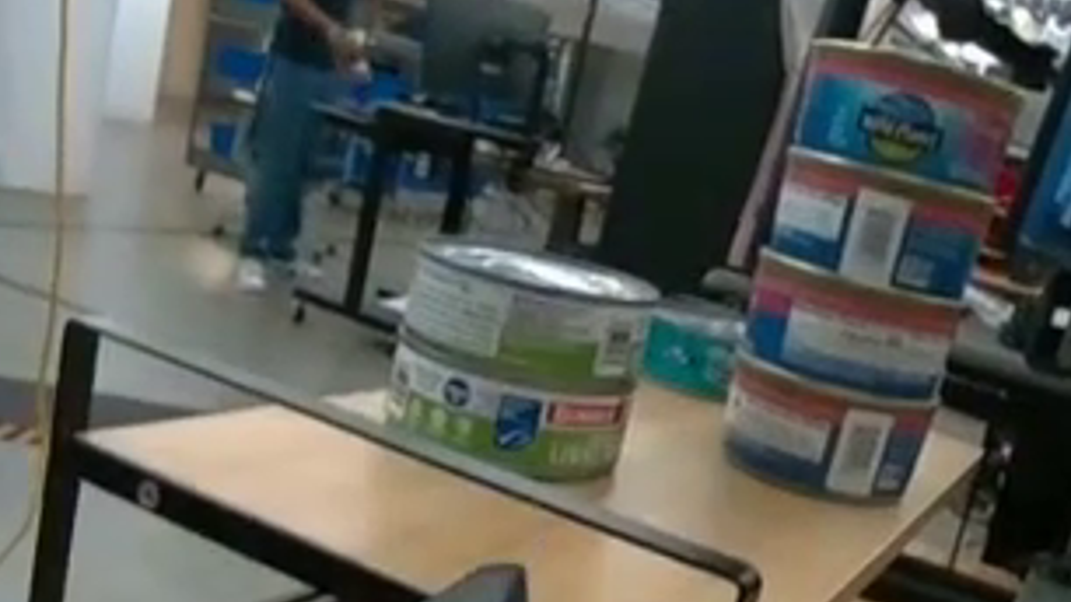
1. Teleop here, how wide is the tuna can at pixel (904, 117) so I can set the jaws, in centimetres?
3.9
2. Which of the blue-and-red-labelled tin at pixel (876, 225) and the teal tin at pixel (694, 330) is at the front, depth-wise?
blue-and-red-labelled tin
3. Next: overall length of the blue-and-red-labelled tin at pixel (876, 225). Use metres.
0.075
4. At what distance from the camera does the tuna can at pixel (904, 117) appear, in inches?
15.9
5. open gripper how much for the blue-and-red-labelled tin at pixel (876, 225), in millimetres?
40
